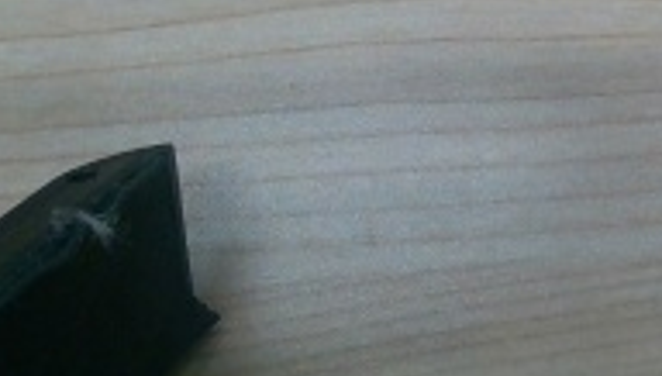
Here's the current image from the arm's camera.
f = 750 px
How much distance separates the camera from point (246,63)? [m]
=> Point (246,63) sits about 0.117 m away.
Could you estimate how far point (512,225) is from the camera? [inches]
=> Close to 3.9 in.
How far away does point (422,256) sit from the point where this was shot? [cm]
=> Maybe 10.1 cm.
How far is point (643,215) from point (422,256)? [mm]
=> The distance is about 31 mm.
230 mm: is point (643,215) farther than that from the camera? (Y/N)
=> N
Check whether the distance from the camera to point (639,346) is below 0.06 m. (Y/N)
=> N
